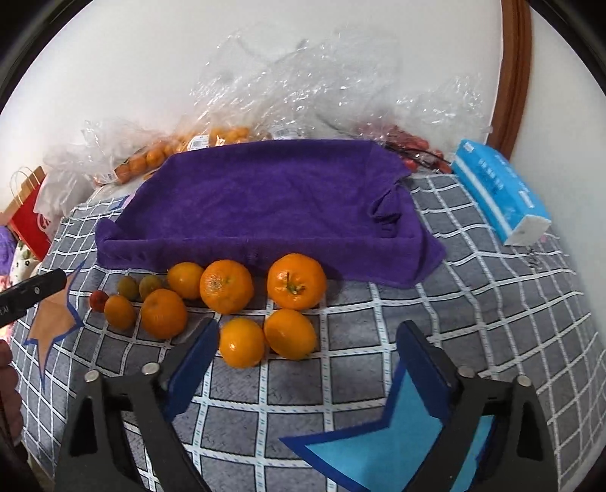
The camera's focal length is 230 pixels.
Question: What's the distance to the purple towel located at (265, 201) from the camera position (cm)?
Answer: 26.3

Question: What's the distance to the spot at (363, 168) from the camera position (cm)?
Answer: 29.4

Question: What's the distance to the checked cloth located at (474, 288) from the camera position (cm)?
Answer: 17.1

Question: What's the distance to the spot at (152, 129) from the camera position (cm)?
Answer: 40.2

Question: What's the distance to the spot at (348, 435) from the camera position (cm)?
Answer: 11.3

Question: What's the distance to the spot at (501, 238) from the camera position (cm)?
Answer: 20.5

